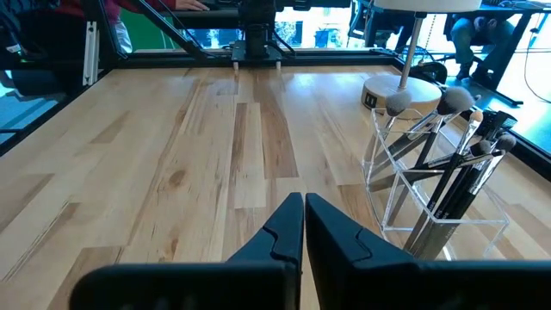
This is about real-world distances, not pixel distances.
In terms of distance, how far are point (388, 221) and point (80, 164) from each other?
0.395 metres

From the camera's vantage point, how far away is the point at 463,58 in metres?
3.118

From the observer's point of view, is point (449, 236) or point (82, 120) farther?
point (82, 120)

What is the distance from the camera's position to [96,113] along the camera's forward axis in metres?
0.491

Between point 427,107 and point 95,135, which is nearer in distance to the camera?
point 95,135

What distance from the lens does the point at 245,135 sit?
1.431 ft

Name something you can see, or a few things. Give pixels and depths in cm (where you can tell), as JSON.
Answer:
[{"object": "holder", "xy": [428, 184]}, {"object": "brushes", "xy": [461, 159], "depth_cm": 22.1}]

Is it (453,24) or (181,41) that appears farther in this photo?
(453,24)

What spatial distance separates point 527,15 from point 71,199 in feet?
12.784

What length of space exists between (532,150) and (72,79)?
93.9 centimetres

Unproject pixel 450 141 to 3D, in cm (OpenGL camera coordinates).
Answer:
(24.0, 1.9, -38.9)

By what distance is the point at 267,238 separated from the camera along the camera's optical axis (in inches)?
2.67

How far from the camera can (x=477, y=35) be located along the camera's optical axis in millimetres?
2994

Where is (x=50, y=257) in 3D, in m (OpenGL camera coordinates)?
(-0.211, -0.094, -0.253)

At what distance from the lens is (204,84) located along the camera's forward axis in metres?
0.613

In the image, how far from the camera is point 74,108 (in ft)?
1.676

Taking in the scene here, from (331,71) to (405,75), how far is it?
22.6 cm

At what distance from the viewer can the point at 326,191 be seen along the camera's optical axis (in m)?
0.334
